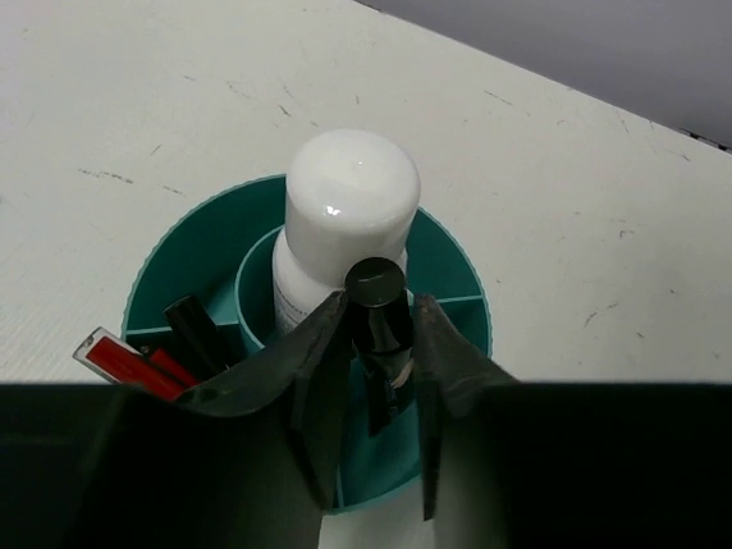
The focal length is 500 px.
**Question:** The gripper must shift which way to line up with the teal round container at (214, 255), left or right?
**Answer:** Easy: left.

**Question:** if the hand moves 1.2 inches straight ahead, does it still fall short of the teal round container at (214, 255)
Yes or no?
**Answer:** yes

